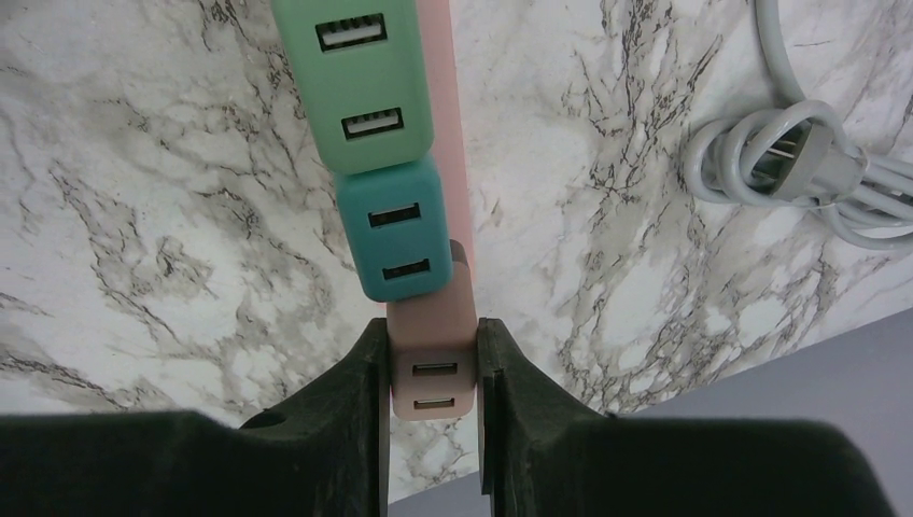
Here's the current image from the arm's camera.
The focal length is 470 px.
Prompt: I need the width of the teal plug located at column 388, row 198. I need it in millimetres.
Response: Side to side, the width of the teal plug located at column 388, row 198 is about 24 mm.

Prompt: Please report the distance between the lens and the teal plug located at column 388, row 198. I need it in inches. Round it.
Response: The teal plug located at column 388, row 198 lies at roughly 4 in from the camera.

